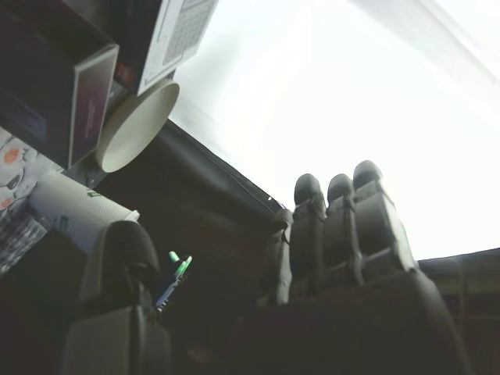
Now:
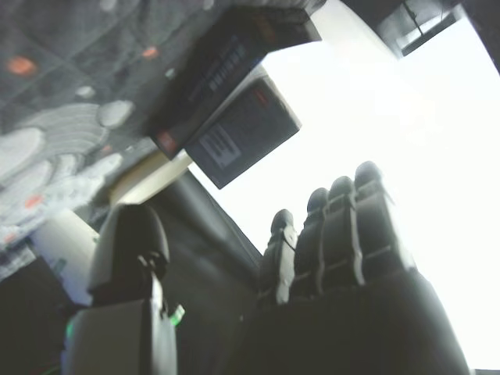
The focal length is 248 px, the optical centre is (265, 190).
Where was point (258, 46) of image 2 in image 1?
out of view
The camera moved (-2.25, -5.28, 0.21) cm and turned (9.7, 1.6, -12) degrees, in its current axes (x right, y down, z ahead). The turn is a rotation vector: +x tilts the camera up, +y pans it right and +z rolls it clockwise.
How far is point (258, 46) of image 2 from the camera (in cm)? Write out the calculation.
Match in image 1: out of view, so can't triangulate
Depth: about 16.3 cm
